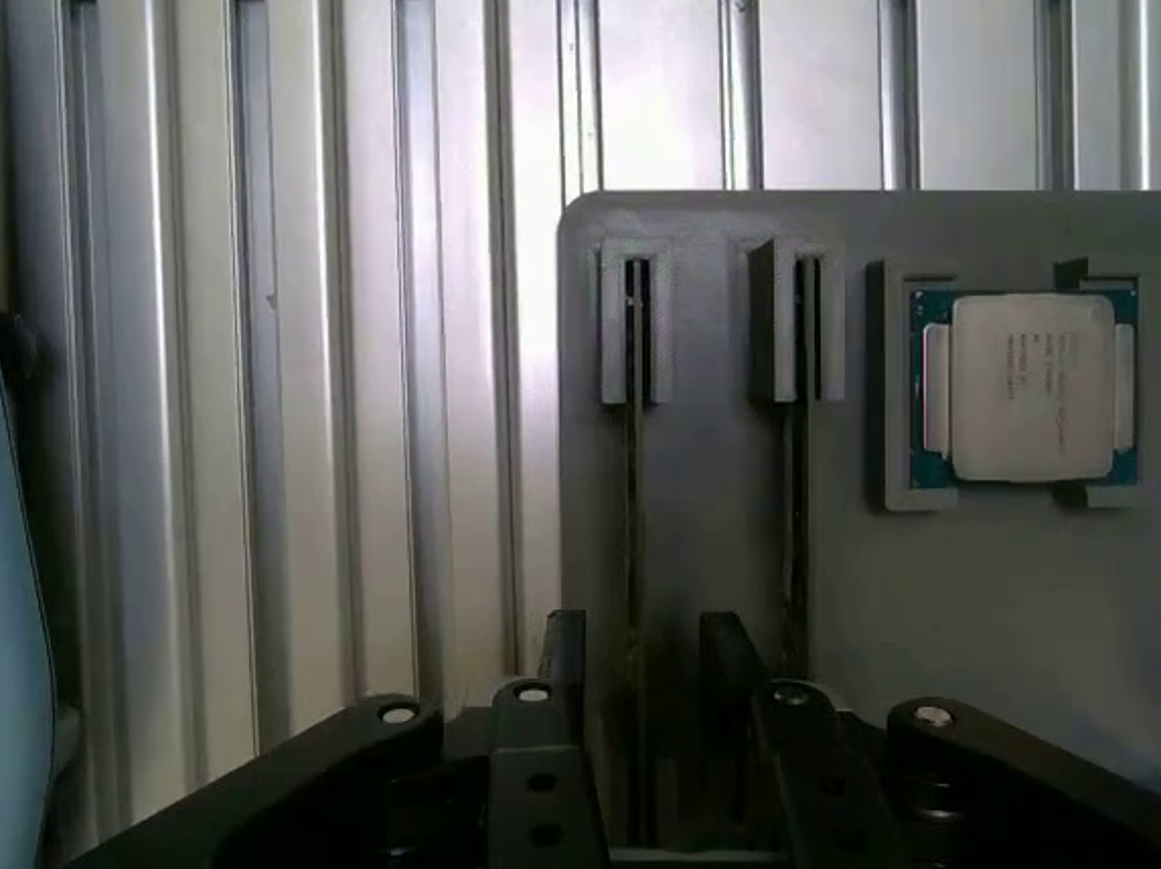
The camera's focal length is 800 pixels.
[INFO] estimated width of the processor (inches): 2.0
[INFO] estimated 3D distance, the gray tray at (991, 606) to the processor at (1026, 389) (inches): 2.1
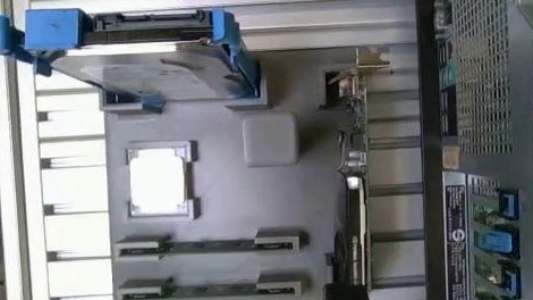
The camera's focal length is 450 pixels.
[INFO] estimated width of the square silver chip (inches): 1.9
[INFO] estimated 3D distance, the grey plastic tray at (302, 213) to the metal bracket at (372, 57) (inches): 6.3
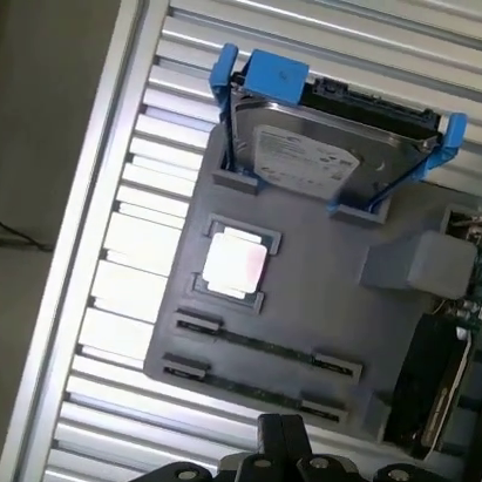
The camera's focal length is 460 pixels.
[INFO] estimated 3D distance, the square silver processor chip at (236, 264) to the ram at (258, 345) (inches): 2.6
